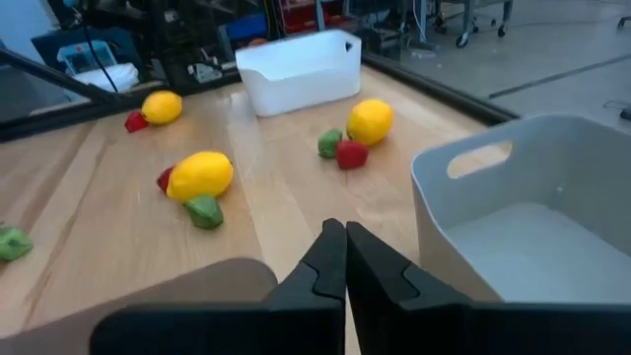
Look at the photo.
Scanning the image column by column from left to right, which do you reach first, the yellow lemon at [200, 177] or the red pepper at [351, 152]?
The yellow lemon.
Would it be wrong to deny that the red pepper at [351, 152] is to the right of the yellow lemon, from the camera's perspective?
Yes.
After mirroring the image top-to-bottom, is the pale grey basket at [525, 222] on the left or right side?
Right.
